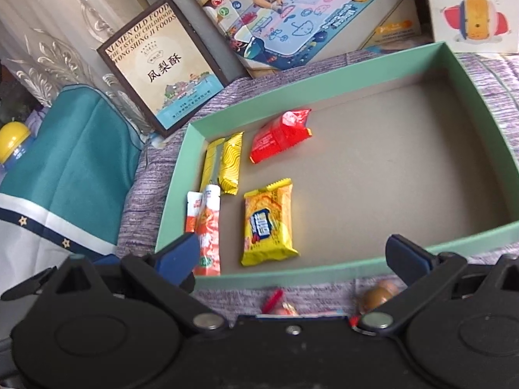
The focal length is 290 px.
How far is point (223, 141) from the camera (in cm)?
43.1
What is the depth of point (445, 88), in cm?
31.8
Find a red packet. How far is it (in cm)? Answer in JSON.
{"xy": [286, 131], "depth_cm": 34.9}
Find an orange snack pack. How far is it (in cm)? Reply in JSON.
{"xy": [206, 228], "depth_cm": 32.9}
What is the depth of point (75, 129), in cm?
42.7
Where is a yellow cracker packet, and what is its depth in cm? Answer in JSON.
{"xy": [268, 206], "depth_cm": 30.9}
